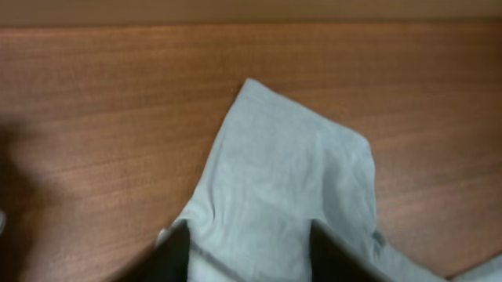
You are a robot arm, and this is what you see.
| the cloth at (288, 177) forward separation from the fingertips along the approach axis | 5.4 inches. |
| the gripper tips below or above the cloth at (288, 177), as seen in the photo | Below. |
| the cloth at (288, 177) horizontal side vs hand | Right. |
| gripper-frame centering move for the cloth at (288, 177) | Right by 1.4 inches / down by 2.7 inches. |
